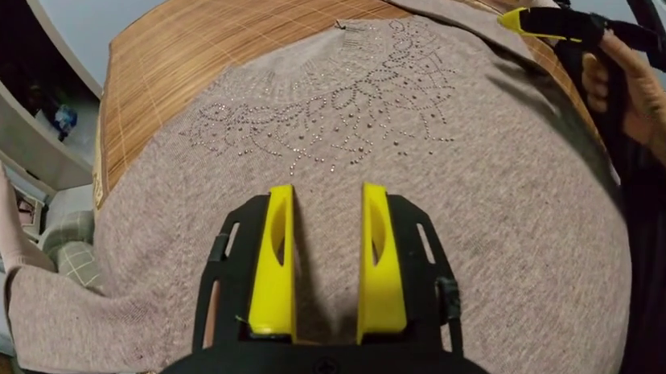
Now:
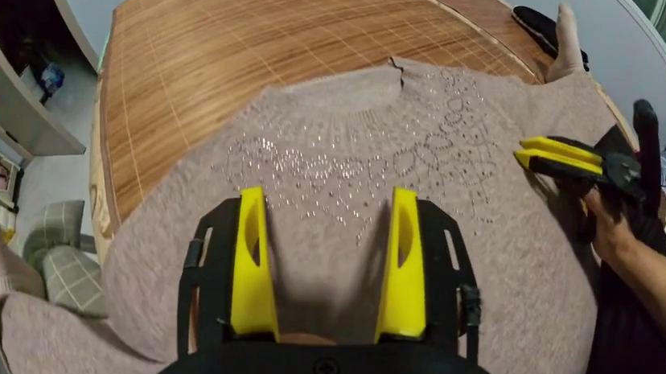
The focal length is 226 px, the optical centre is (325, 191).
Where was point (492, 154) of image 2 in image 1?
[449, 80]
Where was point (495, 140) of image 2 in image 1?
[453, 67]
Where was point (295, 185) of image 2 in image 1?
[239, 130]
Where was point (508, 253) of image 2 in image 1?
[480, 171]
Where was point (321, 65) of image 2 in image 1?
[273, 42]
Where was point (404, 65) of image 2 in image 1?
[348, 24]
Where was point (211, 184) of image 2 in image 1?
[177, 145]
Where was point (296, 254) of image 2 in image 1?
[234, 185]
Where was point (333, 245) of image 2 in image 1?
[268, 174]
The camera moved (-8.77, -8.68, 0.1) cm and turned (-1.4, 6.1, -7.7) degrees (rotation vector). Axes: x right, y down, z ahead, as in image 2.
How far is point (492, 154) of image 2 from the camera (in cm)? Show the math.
Same point in image 1: (449, 80)
Lens distortion: too large to triangulate
Estimated depth ≈ 28.8 cm
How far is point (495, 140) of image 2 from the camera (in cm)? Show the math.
Same point in image 1: (453, 67)
Lens distortion: too large to triangulate
Estimated depth ≈ 29.9 cm
